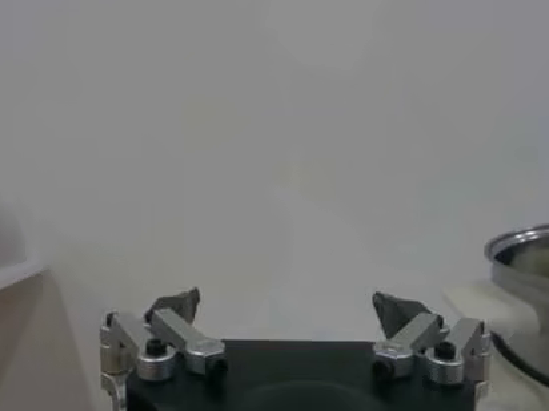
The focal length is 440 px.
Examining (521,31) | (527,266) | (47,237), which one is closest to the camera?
(527,266)

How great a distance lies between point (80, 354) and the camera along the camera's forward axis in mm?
744

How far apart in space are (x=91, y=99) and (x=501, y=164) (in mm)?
637

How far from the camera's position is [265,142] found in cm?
67.1

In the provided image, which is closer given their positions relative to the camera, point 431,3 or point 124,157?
point 431,3

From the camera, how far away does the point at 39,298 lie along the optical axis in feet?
2.42

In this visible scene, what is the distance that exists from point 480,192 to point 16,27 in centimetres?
76.6

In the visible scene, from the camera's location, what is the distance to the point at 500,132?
2.106 ft

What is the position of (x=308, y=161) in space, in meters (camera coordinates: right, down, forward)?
(0.052, -0.067, 0.669)

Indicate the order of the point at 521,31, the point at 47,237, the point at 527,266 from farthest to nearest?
the point at 47,237 → the point at 521,31 → the point at 527,266

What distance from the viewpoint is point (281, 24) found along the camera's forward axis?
64.9cm

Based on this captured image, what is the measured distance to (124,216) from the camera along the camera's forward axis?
70.5 centimetres

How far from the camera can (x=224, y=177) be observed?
683 millimetres

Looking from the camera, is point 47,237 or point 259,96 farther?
point 47,237

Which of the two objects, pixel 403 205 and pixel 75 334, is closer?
pixel 403 205

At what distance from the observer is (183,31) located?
662mm

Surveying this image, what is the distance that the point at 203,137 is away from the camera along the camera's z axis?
67.9cm

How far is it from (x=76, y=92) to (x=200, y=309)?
399 millimetres

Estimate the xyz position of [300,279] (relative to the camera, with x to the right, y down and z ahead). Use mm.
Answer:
(41, 116, 693)

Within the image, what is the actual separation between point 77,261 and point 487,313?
0.63 meters

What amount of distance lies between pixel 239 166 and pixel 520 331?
18.07 inches

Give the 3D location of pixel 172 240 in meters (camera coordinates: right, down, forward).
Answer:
(-0.163, 0.055, 0.703)

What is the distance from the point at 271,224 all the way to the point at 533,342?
428 millimetres
